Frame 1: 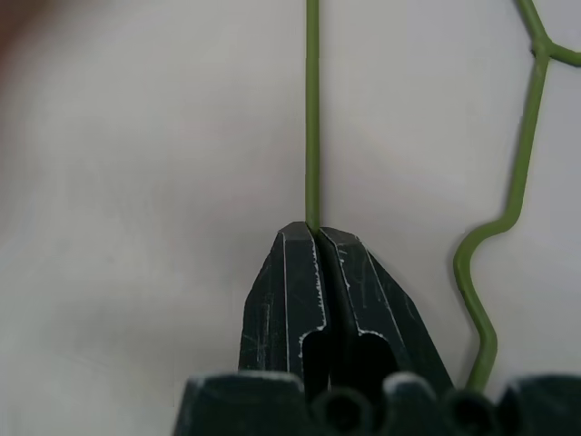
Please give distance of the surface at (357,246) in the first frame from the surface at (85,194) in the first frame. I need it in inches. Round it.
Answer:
3 inches
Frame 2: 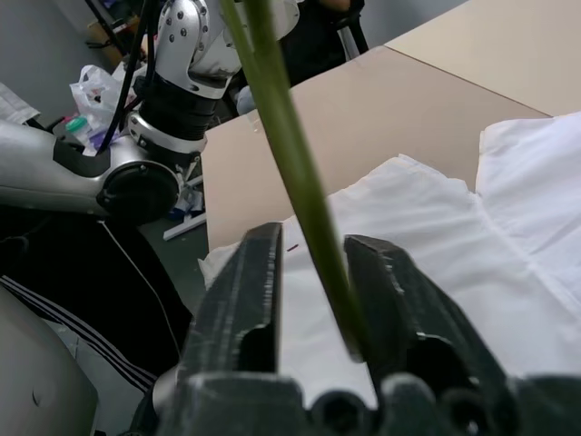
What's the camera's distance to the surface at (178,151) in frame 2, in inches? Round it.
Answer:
13 inches
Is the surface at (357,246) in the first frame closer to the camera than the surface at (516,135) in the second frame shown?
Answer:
yes
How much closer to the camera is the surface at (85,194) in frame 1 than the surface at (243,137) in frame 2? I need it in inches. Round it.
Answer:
20 inches
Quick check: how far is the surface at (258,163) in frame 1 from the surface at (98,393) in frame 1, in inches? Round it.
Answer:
3 inches
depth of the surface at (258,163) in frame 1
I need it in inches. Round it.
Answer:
4 inches
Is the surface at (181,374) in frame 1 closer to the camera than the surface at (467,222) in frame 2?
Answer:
yes
